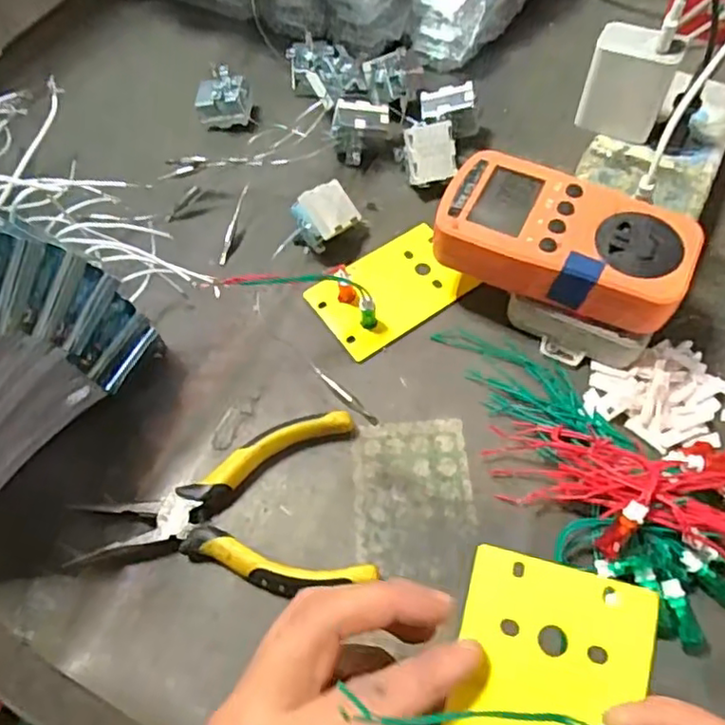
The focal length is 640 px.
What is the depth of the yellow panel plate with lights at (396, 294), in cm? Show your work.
Edges: (312, 309), (432, 230)
Real size ≈ 8.7 cm
Size in the image = sqrt((432 - 312)^2 + (309 - 230)^2) = 144 px
Depth = focal length * real size / size in the image = 640 * 8.7 / 144 = 38.7 cm
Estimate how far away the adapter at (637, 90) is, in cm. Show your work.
Edges: (647, 28), (610, 137)
Real size ≈ 7.0 cm
Size in the image = sqrt((647 - 610)^2 + (137 - 28)^2) = 115 px
Depth = focal length * real size / size in the image = 640 * 7.0 / 115 = 39.0 cm
